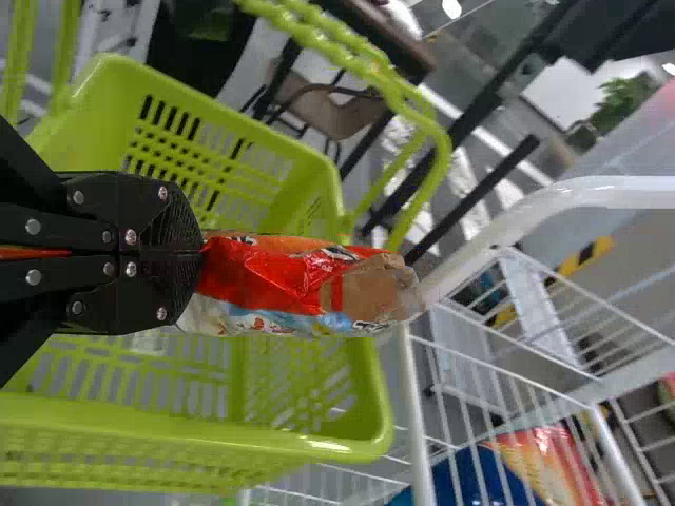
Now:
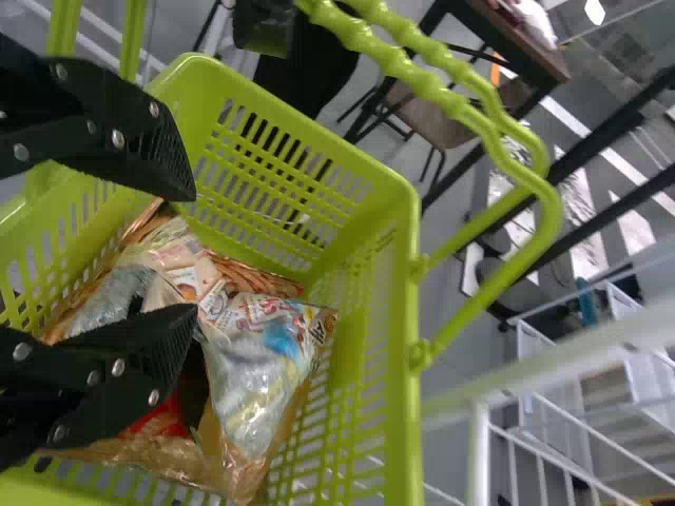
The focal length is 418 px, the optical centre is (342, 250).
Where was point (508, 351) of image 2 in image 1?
[422, 318]
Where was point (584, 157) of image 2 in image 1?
[460, 135]
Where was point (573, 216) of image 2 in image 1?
[459, 191]
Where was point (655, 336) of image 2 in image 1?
[509, 235]
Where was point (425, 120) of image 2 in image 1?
[317, 114]
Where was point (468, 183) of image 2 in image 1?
[364, 168]
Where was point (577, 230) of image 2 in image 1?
[464, 202]
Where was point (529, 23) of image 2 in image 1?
[396, 19]
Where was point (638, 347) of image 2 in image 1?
[500, 246]
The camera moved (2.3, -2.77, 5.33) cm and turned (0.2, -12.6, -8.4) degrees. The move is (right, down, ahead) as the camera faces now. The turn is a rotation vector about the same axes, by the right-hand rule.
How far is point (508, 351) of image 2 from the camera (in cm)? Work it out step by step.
Same point in image 1: (422, 318)
Lens distortion: small
Corrected for the turn = (422, 318) rotated by (-0.2, 12.6, 8.4) degrees = (511, 343)
Disparity in y = 343 - 351 = -8 px, too small to triangulate
Depth ≈ 184.8 cm
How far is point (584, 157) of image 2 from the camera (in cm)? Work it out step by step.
Same point in image 1: (460, 135)
Lens distortion: small
Corrected for the turn = (460, 135) rotated by (-0.2, 12.6, 8.4) degrees = (585, 153)
Disparity in y = 153 - 157 = -4 px, too small to triangulate
Depth ≈ 161.8 cm
